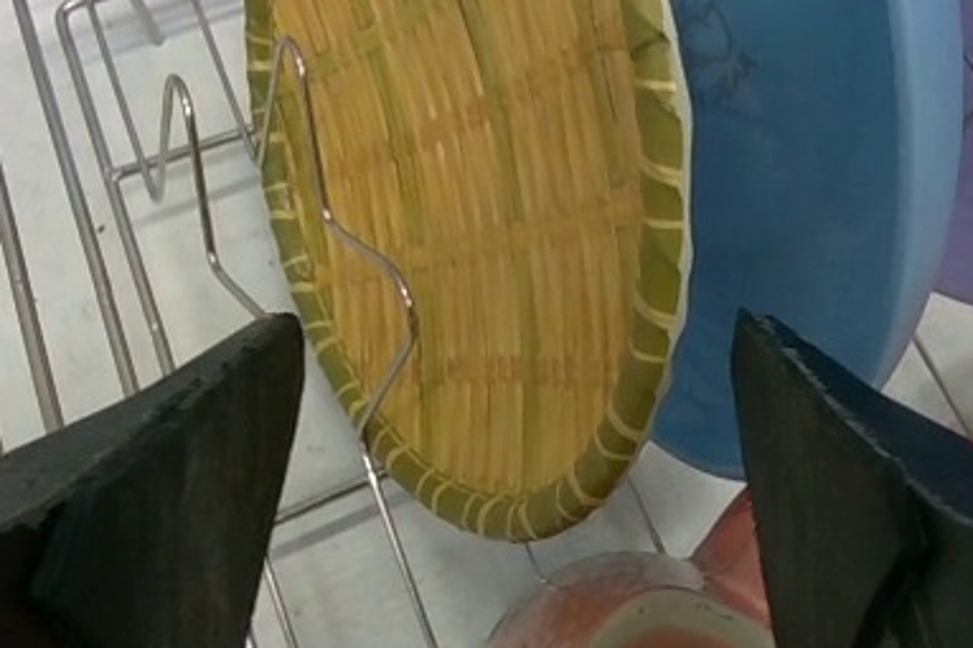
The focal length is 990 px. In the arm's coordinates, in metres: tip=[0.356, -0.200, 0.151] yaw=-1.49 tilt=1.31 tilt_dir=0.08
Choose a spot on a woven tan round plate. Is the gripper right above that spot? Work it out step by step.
Woven tan round plate: at (473, 113)
Spot straight below the gripper: (511, 473)
Offset right in the image ≈ -0.009 m
Offset up in the image ≈ 0.071 m
Image right, in the arm's axes = (cos(yaw), sin(yaw)) = (cos(-1.49), sin(-1.49)) = (0.081, -0.997)
Image up, in the arm's axes = (-sin(yaw), cos(yaw)) = (0.997, 0.081)
Move = offset right × image right + offset up × image up = -0.009 × (0.081, -0.997) + 0.071 × (0.997, 0.081) = (0.070, 0.015) m
Goal = tip + move = (0.356, -0.200) + (0.070, 0.015) = (0.426, -0.185) m
Distance to move = √(0.070² + 0.015²) = 0.072 m
Lined up (within 0.02 m)? 0.072 ≥ 0.02, so no
